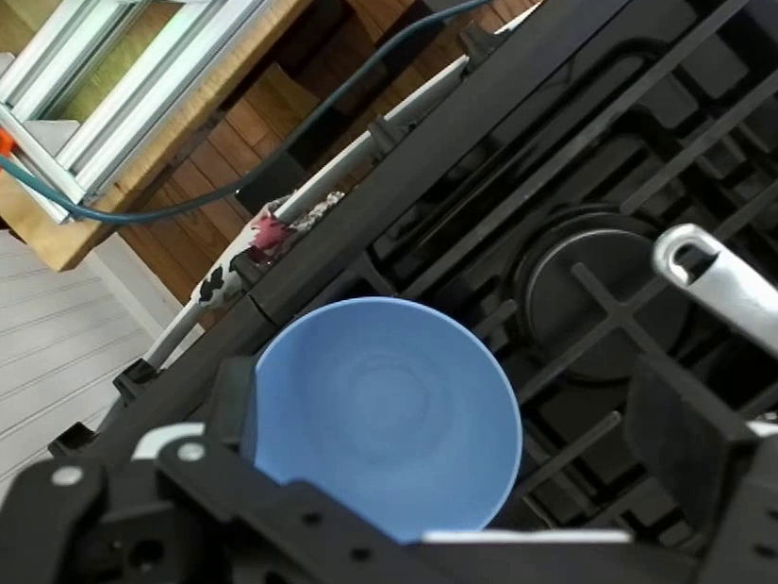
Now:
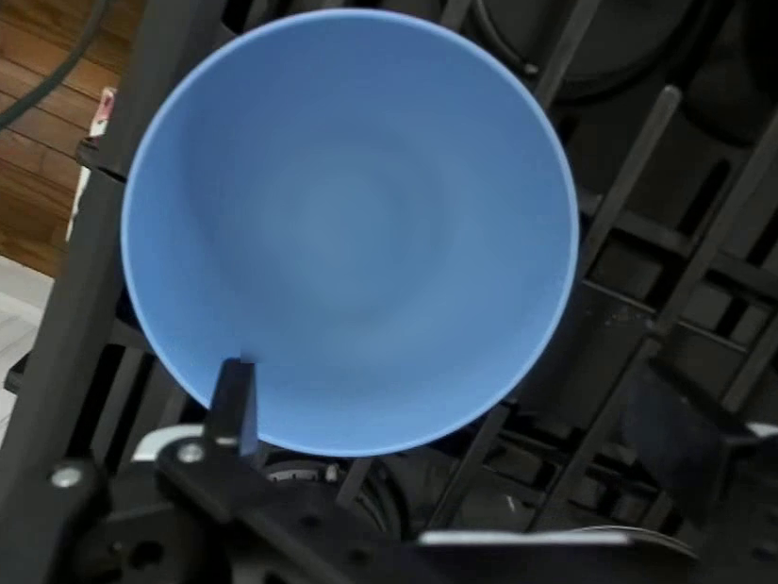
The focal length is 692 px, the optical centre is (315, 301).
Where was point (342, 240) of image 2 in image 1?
[381, 407]
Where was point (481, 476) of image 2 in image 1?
out of view
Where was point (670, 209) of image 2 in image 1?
[599, 476]
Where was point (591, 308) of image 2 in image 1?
[522, 516]
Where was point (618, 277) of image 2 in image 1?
[546, 504]
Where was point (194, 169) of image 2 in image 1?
[312, 337]
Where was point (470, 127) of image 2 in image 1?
[483, 388]
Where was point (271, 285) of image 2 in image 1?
[325, 414]
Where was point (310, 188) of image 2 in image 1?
[375, 368]
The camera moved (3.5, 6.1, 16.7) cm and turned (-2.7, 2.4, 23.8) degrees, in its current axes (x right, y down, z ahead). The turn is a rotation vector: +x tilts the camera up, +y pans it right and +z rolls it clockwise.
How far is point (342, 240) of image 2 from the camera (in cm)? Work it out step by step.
Same point in image 1: (381, 407)
Lens distortion: small
With the camera's turn undone = (381, 407) rotated by (2.7, -2.4, -23.8) degrees = (383, 345)
Disparity in y = 345 − 240 = 105 px
Pixels from centre = 345 − 301 = 44 px
Depth = (focal length × move down − pixels from centre × move ahead) / disparity = (692 × 6.1 − 44 × 16.7) / 105 = (4221.2 − 734.8) / 105 = 3486.4 / 105 = 33.2 cm
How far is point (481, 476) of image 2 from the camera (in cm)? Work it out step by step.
Same point in image 1: out of view, so can't triangulate
Depth by eye ≈ 37.8 cm
